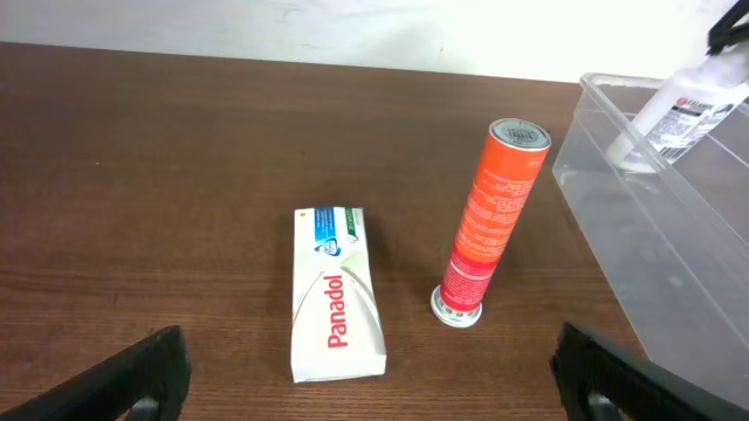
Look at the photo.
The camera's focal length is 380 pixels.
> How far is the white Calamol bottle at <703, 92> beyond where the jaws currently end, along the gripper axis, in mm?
247 mm
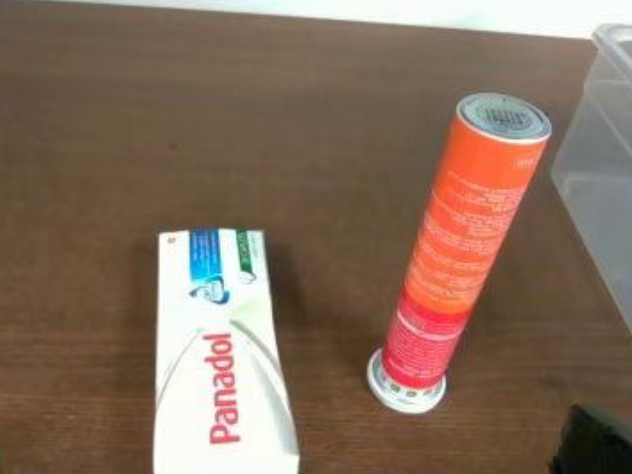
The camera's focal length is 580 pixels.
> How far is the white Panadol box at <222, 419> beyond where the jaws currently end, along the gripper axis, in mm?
88 mm
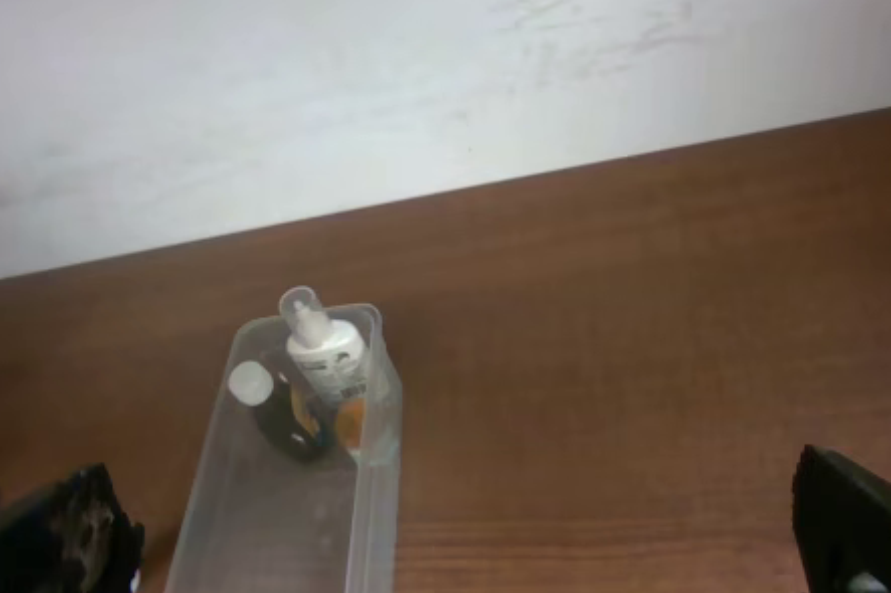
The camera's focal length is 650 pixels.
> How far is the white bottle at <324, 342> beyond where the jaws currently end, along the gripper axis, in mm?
378 mm
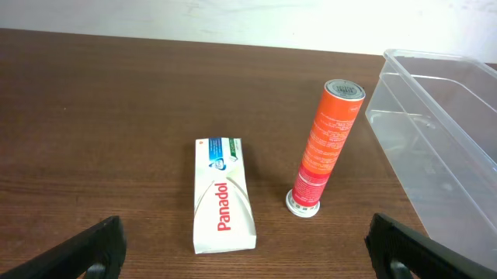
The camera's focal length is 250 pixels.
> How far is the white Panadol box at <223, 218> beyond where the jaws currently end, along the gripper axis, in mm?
90 mm
